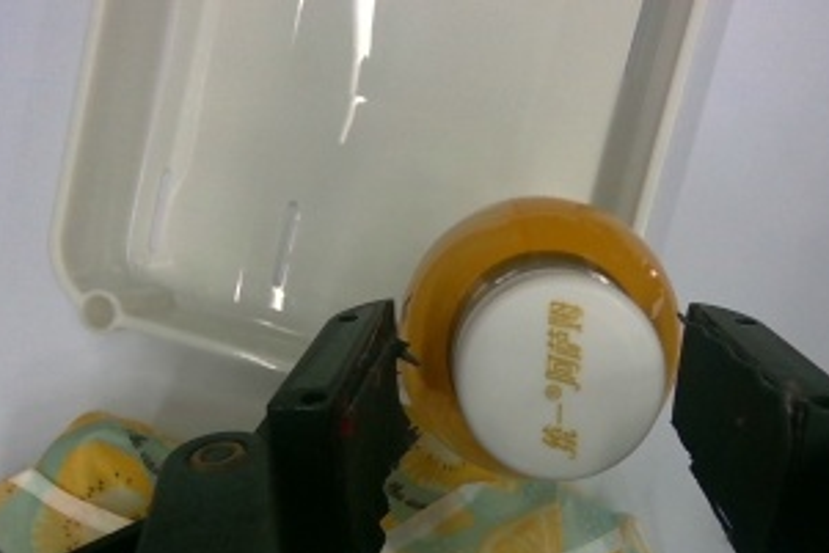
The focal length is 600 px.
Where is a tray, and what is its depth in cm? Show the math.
Pixel: (301, 130)
Endpoints: (61, 184), (648, 184)
Apparent span = 648 - 61 = 587 px
True span ≈ 22.0 cm
Distance = focal length · true span / apparent span = 600 · 22.0 / 587 = 22.5 cm
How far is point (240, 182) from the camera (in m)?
0.249
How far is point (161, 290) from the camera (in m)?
0.250
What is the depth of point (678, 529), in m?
0.258
